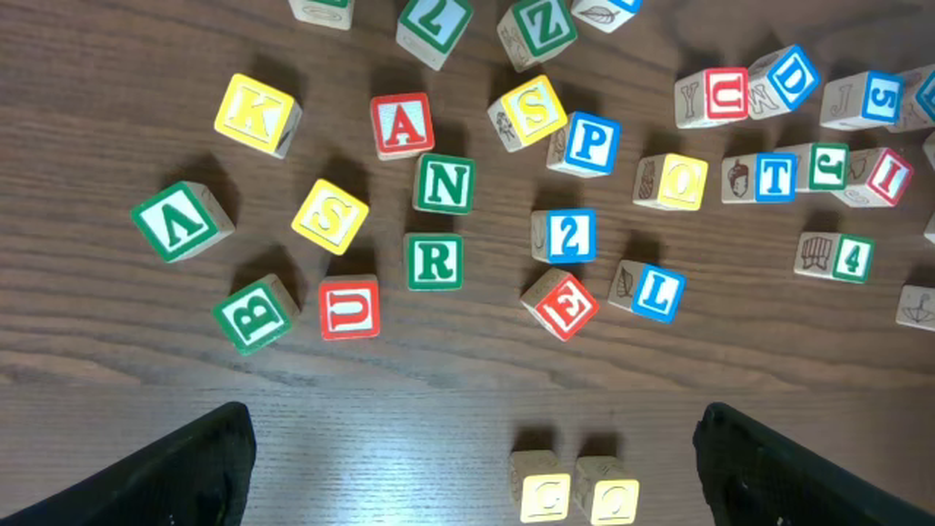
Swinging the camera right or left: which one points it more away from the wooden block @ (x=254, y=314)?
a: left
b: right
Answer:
b
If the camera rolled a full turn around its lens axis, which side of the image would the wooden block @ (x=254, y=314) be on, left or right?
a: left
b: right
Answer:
a
